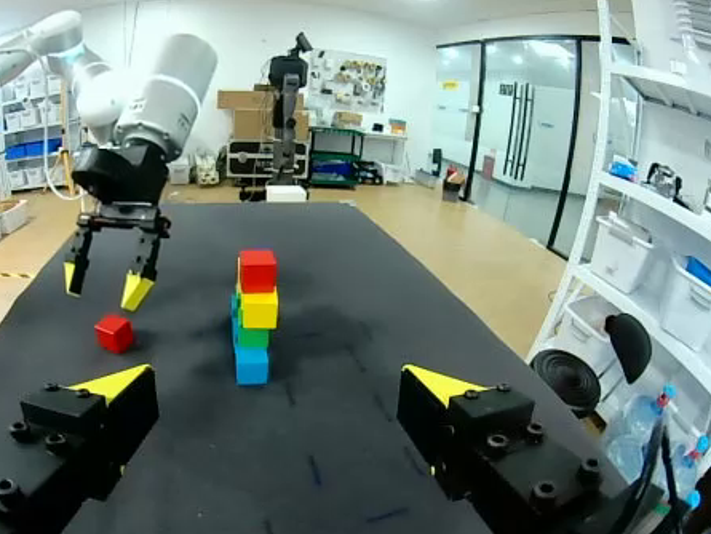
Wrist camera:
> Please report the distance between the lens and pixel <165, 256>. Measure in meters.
Roughly 0.504 m.
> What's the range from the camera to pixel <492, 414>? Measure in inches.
Roughly 2.7 in.
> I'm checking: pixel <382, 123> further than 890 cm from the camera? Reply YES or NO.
NO.
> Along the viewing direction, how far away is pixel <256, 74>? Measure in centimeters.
Roughly 374.5 cm.
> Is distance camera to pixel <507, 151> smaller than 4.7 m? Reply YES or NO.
YES.
